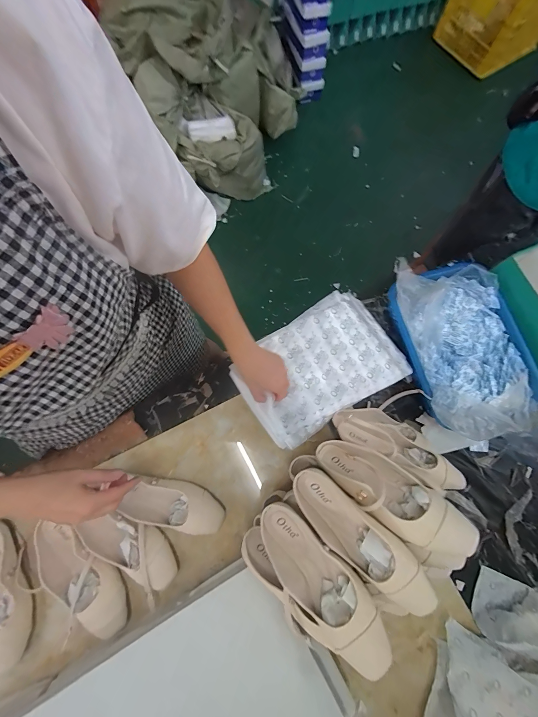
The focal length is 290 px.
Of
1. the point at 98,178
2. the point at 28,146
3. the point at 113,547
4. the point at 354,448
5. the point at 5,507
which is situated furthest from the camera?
the point at 113,547

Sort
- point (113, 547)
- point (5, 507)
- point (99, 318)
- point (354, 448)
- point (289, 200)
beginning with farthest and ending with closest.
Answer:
point (289, 200) > point (113, 547) > point (354, 448) > point (5, 507) > point (99, 318)

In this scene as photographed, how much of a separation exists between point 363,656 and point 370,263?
1.542 meters

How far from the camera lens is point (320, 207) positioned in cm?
168.4

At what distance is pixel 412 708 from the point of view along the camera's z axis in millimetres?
477

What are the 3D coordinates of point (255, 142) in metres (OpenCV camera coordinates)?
(-0.061, -1.004, 1.332)

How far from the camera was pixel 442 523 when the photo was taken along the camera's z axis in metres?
0.395

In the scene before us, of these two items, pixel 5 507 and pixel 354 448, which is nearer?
pixel 5 507

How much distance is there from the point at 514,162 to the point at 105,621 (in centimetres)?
122.5

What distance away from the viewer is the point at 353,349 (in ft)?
1.941

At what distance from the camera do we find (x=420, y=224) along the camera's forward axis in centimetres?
161.0

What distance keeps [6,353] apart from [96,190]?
13.3cm

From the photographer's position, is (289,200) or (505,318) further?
(289,200)

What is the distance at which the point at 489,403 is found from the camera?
1.719 ft

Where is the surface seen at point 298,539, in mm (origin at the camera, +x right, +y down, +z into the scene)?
(45, 276, 436)

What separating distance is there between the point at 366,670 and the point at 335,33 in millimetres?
2932

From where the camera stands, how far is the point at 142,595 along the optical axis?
50.4 centimetres

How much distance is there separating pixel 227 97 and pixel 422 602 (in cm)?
173.9

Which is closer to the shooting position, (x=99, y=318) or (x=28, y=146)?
(x=28, y=146)

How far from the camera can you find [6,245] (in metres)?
0.171

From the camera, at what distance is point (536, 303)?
59.5cm

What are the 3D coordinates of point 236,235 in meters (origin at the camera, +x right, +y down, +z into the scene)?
(-0.174, -0.660, 1.533)

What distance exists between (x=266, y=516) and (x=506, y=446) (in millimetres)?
537
